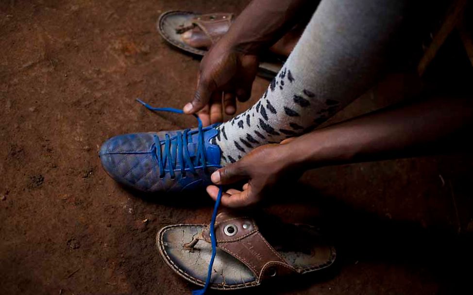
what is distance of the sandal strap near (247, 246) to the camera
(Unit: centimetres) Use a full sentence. From the lens, the sandal strap near (247, 246) is about 77.2 cm away.
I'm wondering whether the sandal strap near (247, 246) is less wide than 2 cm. No
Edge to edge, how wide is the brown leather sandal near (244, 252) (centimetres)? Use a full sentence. The real-world width of the brown leather sandal near (244, 252) is close to 10.8 cm.
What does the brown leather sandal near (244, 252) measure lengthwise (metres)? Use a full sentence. End to end, the brown leather sandal near (244, 252) spans about 0.270 m.
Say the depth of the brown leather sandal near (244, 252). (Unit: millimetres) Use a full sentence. The distance between the lens and the brown leather sandal near (244, 252) is 773 mm.
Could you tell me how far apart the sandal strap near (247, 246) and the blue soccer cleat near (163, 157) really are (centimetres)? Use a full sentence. Between the sandal strap near (247, 246) and the blue soccer cleat near (163, 157), the distance is 19.8 cm.
